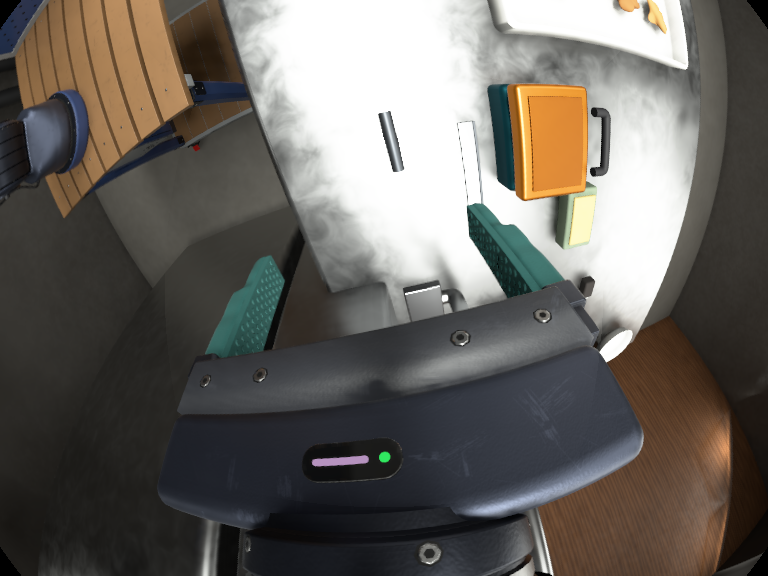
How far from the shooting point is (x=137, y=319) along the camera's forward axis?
32.92 inches

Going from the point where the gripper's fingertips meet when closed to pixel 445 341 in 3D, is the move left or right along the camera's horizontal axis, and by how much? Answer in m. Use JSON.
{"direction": "right", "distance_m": 0.022}

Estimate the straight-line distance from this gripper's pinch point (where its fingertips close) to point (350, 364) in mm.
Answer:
98

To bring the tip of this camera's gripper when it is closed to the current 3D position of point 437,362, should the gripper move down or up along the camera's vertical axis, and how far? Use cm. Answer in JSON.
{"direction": "down", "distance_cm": 4.0}

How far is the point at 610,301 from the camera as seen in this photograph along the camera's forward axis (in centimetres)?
68.5

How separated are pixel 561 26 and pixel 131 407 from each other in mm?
1253

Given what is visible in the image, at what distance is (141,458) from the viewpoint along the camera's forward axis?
35.5 centimetres

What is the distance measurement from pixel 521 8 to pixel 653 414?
3257mm

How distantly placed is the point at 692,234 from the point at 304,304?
11.299 ft

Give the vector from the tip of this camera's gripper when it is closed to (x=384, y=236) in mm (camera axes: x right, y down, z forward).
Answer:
(9, -72, 364)

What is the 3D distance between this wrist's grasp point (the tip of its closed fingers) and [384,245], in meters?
0.380

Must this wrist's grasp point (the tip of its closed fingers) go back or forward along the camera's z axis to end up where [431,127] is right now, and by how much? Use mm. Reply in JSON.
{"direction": "forward", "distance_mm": 243}

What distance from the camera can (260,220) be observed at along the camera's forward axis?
4.063 ft

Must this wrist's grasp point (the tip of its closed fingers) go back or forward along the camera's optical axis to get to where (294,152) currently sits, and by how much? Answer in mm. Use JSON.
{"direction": "forward", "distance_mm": 253}

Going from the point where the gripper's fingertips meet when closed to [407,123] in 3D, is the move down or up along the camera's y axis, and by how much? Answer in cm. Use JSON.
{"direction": "up", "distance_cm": 23.6}

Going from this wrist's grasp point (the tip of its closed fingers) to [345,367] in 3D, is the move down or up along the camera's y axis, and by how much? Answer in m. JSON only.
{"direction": "down", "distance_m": 0.042}

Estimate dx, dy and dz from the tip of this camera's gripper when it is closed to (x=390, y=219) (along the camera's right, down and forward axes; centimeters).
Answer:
(2.0, -10.0, 34.3)

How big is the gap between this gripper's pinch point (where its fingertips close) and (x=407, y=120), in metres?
0.339

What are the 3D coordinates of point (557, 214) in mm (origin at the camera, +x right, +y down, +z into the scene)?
(368, -156, 499)

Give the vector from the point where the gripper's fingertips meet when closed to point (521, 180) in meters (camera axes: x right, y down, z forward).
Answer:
(0.211, -0.134, 0.206)
